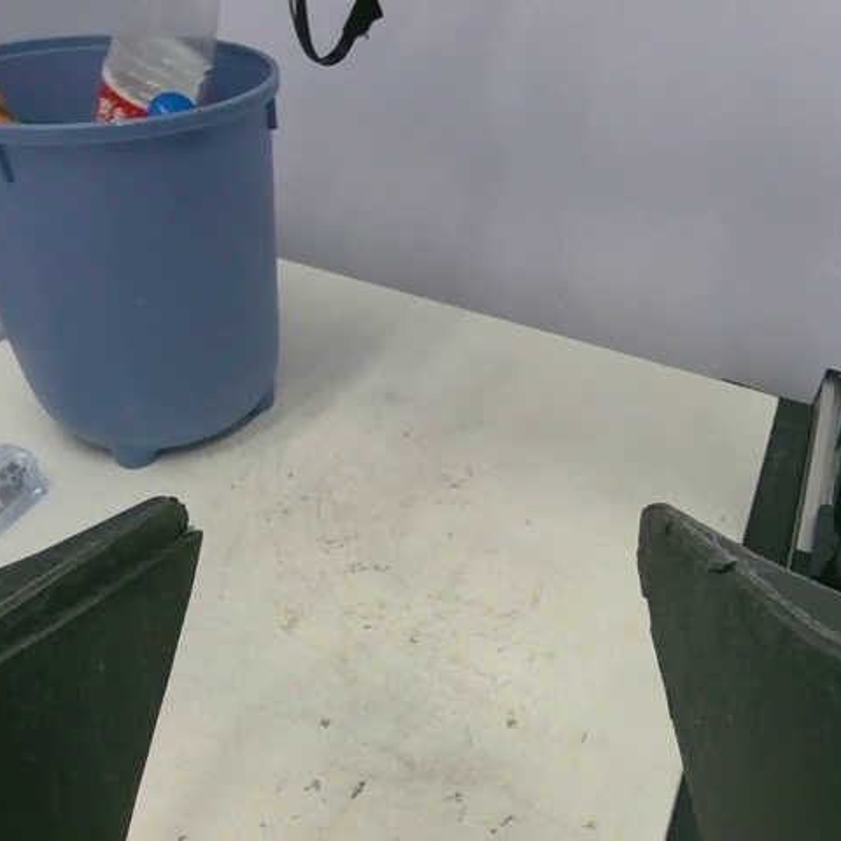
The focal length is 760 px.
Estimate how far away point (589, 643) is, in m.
0.490
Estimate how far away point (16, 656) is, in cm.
8.8
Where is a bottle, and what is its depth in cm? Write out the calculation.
Position in the image: (160, 56)
Opposite edges: (106, 60), (212, 60)
Span in pixels = 212 - 106 = 106 px
True span ≈ 6.9 cm
Depth = focal length × true span / span in pixels = 760 × 6.9 / 106 = 49.5 cm
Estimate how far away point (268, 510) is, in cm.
57.5
